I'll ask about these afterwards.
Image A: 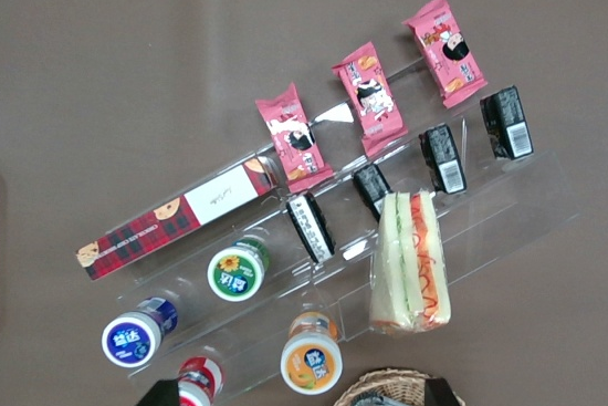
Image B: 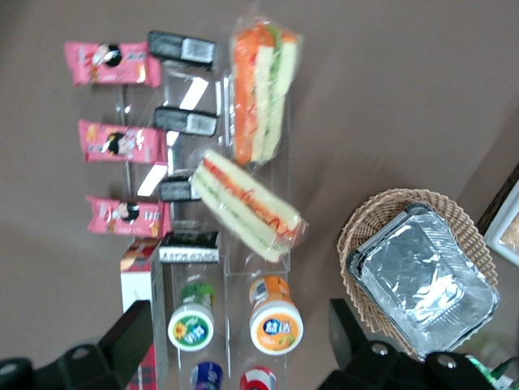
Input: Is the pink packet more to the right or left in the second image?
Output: left
